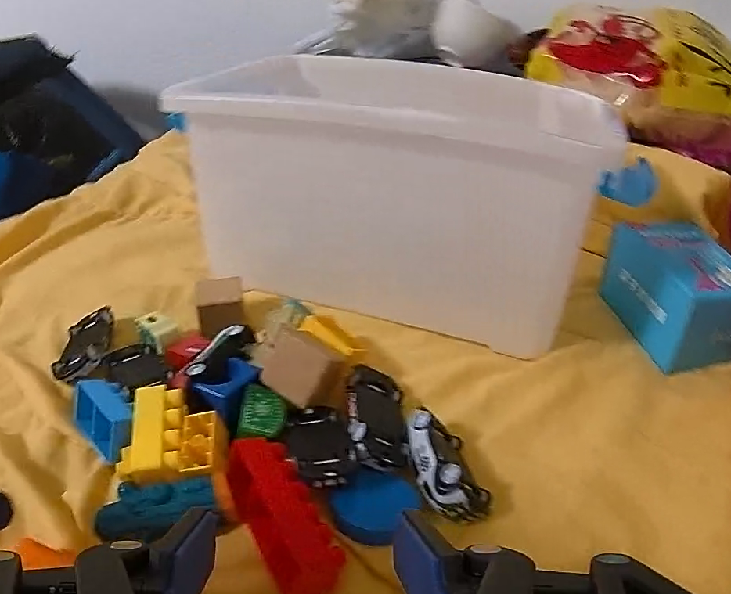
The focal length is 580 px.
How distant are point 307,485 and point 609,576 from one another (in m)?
0.18

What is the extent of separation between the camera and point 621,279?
1.305ft

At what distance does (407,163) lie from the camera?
306 mm

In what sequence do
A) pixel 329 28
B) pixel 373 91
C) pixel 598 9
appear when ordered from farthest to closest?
pixel 329 28 > pixel 598 9 > pixel 373 91

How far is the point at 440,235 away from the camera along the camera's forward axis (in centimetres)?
32.5

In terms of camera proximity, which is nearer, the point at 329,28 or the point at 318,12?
the point at 329,28

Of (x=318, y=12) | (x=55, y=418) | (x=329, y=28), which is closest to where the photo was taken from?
(x=55, y=418)

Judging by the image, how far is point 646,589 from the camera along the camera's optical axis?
0.07 metres

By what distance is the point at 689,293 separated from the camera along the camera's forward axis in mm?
328

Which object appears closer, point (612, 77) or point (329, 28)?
point (612, 77)

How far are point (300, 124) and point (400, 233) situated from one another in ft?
0.27

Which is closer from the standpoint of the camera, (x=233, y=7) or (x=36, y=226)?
(x=36, y=226)

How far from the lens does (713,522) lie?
0.23 meters

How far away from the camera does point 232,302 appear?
346 mm

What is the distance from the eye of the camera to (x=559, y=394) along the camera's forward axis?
0.32 meters

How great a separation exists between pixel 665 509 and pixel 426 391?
145mm

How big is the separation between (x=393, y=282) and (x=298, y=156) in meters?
0.09

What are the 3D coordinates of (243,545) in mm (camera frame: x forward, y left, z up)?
(225, 51, -104)

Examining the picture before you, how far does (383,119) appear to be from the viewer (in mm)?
286

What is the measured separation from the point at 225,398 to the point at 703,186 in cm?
38.0

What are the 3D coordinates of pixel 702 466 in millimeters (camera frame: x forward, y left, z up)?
(265, -182, -82)

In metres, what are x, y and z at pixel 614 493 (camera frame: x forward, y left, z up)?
(0.255, -0.124, -0.091)

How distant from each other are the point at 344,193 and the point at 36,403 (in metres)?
0.21
